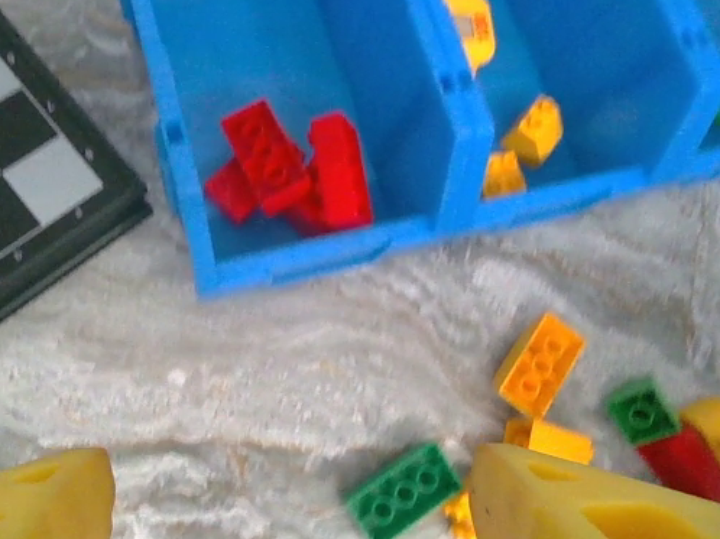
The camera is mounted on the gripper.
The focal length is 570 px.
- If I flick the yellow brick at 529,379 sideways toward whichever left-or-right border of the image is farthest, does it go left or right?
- left
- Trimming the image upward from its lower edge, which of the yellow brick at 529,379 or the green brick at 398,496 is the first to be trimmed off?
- the green brick
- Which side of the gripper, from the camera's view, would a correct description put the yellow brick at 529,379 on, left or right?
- right
